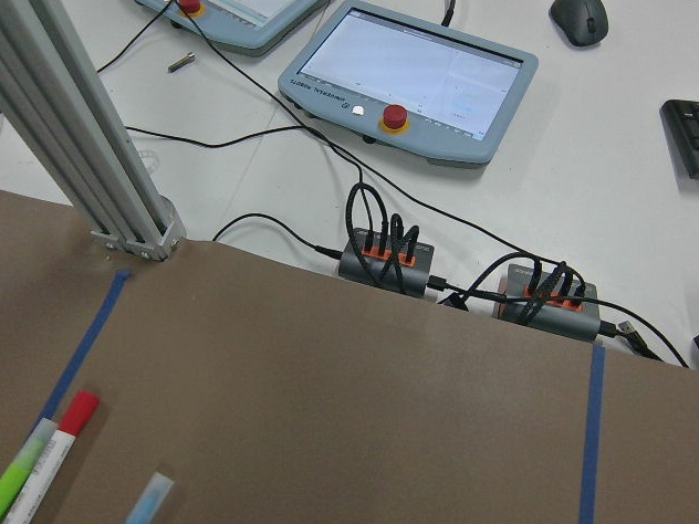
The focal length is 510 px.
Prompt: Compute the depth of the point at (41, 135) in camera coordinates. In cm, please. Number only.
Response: 32.9

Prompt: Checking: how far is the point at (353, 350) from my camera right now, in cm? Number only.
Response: 41.6

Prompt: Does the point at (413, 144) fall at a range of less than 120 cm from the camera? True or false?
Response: true

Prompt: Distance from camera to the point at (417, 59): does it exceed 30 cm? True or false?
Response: true

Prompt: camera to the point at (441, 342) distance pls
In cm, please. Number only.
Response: 42.1

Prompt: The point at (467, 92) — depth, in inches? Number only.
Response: 26.2

